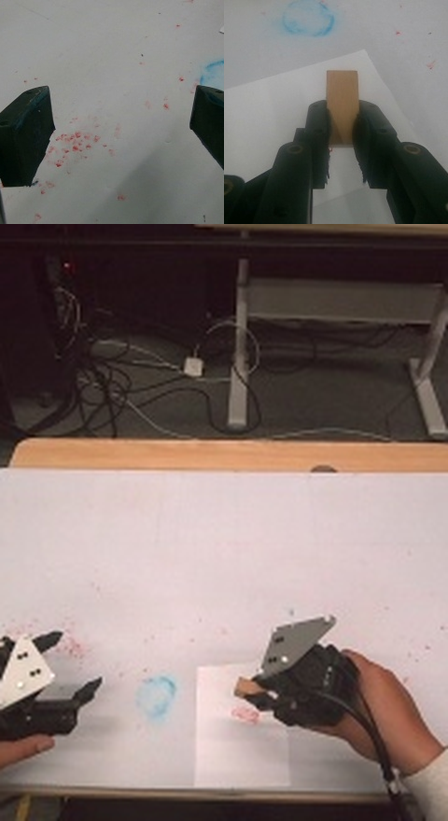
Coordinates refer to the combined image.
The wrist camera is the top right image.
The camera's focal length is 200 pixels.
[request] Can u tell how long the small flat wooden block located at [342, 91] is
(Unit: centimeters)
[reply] 3.5cm
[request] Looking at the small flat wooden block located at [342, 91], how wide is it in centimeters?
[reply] 1.5cm
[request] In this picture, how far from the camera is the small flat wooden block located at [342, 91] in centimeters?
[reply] 9.7cm
